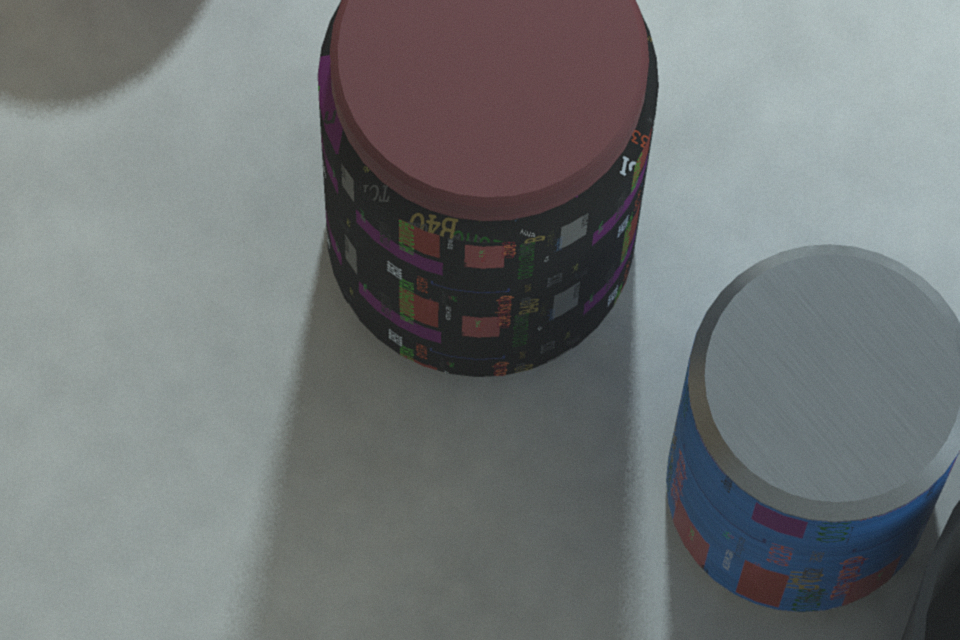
What's the camera depth reading for the jar at [484, 171]?
A. 61.4 cm
B. 110.6 cm
C. 199.4 cm
B
Can you tell how far the can at [815, 427] is from the camera?
A. 112.8 cm
B. 60.9 cm
A
If I'm looking through this camera, how far away is pixel [431, 498]?
A. 43.8 cm
B. 73.6 cm
C. 123.5 cm
D. 207.2 cm
C
distance camera pixel [845, 334]
A. 27.8 cm
B. 13.7 cm
C. 113.5 cm
D. 56.2 cm
C
Estimate how far from the lens pixel [501, 635] is.
A. 234.5 cm
B. 449.5 cm
C. 122.4 cm
C
